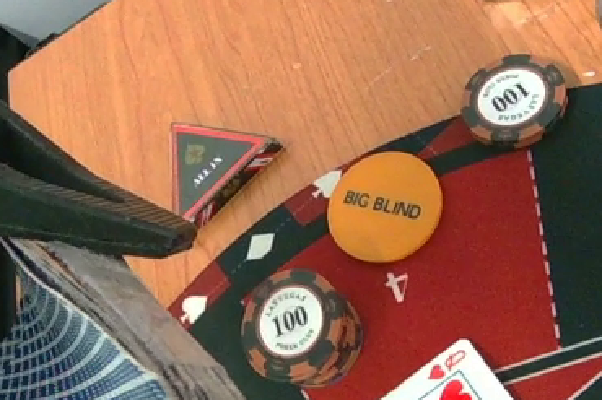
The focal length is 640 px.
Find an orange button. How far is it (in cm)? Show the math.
Pixel: (384, 204)
Opposite edges: (342, 249), (426, 166)
Apparent size = sqrt((426 - 342)**2 + (249 - 166)**2) = 118 px
Physical size ~ 4.8 cm
Depth = focal length * physical size / apparent size = 640 * 4.8 / 118 = 26.0 cm
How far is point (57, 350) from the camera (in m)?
0.12
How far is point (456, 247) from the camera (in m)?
0.25
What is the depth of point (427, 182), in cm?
25.7
